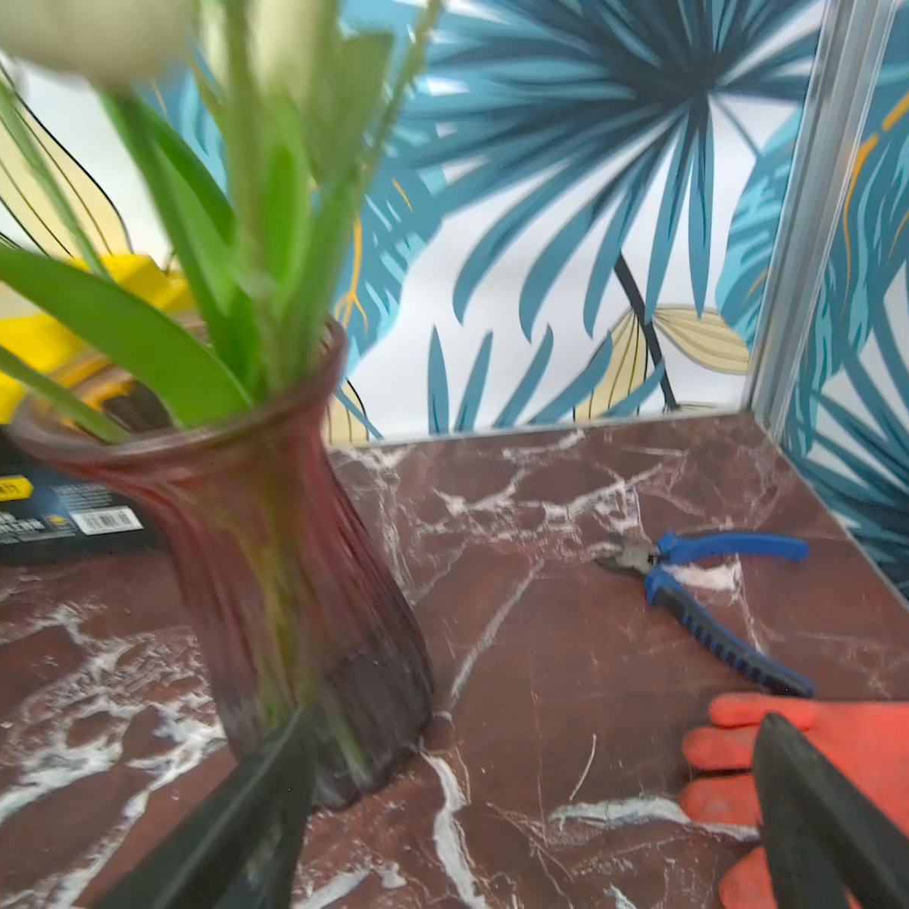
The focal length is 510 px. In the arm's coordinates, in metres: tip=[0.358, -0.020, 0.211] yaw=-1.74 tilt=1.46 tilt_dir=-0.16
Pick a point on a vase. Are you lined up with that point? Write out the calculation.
Vase: pixel (297, 607)
Where the gripper would land if lowered vertically: below the image
Offset right in the image ≈ -0.094 m
Offset up in the image ≈ 0.082 m
Image right, in the arm's axes = (cos(yaw), sin(yaw)) = (cos(-1.74), sin(-1.74)) = (-0.168, -0.986)
Image up, in the arm's axes = (-sin(yaw), cos(yaw)) = (0.986, -0.168)
Move = offset right * image right + offset up * image up = -0.094 * (-0.168, -0.986) + 0.082 * (0.986, -0.168) = (0.097, 0.079) m
Goal = tip + move = (0.358, -0.020) + (0.097, 0.079) = (0.455, 0.059) m
Length of the move = sqrt(0.097^2 + 0.079^2) = 0.125 m
Lined up (within 0.02 m)? 0.125 >= 0.02, so no
